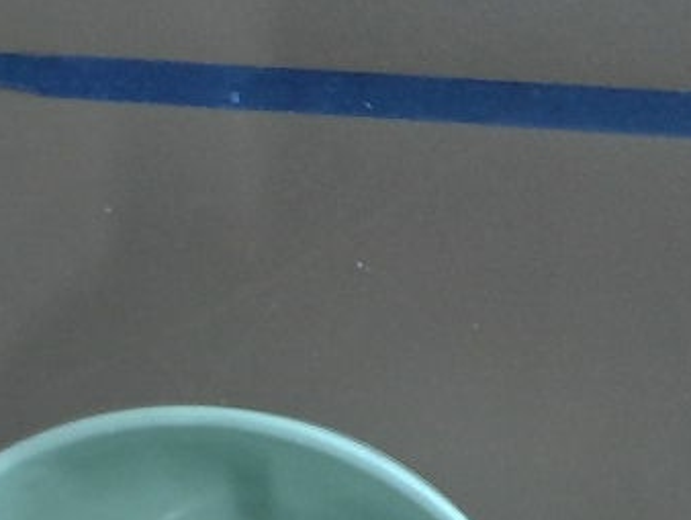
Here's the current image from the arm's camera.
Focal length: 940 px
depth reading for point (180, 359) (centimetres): 21.5
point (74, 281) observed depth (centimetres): 21.8
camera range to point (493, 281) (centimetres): 20.4
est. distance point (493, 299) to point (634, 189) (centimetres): 3.9
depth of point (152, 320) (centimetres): 21.6
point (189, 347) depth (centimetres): 21.4
